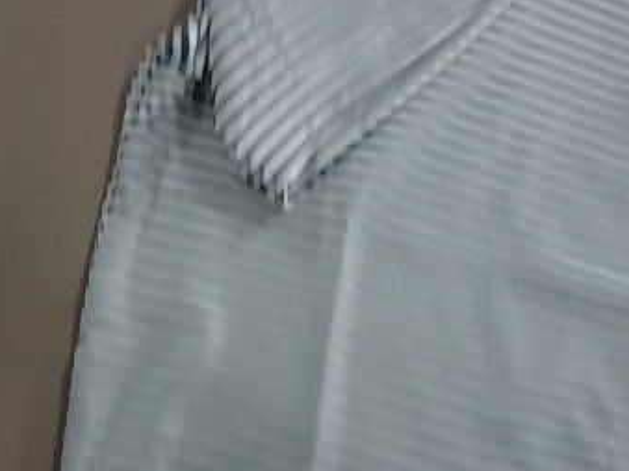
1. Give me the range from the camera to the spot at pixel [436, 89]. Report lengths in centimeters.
about 34.4 cm
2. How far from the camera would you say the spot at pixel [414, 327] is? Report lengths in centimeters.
about 32.8 cm
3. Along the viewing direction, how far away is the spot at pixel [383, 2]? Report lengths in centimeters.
about 34.2 cm
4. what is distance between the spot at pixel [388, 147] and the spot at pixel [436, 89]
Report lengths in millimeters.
about 32 mm
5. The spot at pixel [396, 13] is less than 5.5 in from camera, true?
no
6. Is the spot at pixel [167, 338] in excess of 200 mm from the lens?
yes
